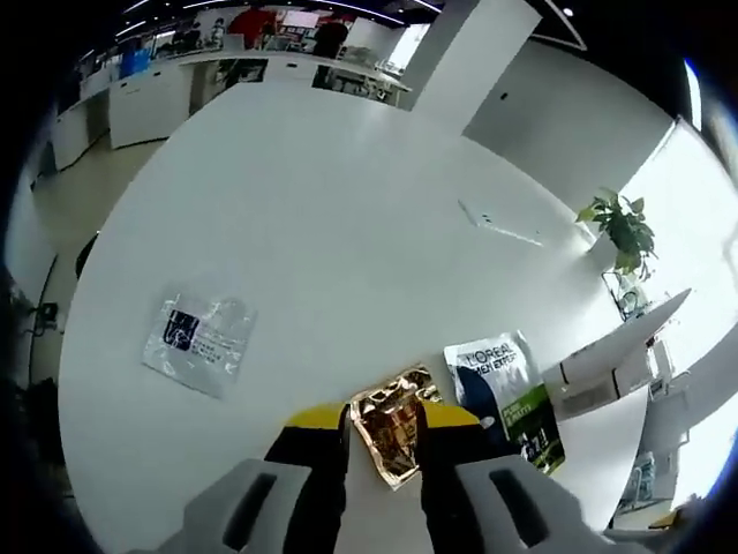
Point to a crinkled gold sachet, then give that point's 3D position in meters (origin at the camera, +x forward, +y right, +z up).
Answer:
(394, 441), at (0.123, 0.008, -0.087)

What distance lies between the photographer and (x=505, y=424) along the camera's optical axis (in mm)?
154

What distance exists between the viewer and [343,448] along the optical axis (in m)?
0.079

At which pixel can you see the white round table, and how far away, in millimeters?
(346, 231), 206 millimeters

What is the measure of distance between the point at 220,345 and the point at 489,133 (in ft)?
11.133

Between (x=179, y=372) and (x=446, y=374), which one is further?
(x=446, y=374)

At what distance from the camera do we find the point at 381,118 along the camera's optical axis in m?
0.466

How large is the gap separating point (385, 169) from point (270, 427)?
317 millimetres

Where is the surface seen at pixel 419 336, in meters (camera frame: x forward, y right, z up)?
(0.175, 0.028, -0.033)

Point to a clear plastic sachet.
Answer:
[198,335]

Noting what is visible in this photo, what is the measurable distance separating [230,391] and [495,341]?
208 mm

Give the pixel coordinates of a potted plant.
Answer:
(623, 225)

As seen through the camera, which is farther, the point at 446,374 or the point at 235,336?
the point at 446,374

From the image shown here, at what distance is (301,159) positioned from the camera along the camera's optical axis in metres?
0.247

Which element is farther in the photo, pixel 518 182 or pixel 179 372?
pixel 518 182

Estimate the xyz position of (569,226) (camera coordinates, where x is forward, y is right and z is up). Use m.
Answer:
(0.712, 0.730, 0.251)

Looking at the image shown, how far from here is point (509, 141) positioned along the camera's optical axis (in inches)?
86.52

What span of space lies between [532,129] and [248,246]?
10.125 ft

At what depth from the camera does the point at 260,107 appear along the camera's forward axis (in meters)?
0.312

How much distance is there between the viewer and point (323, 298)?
162 mm

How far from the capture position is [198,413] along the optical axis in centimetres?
9.1
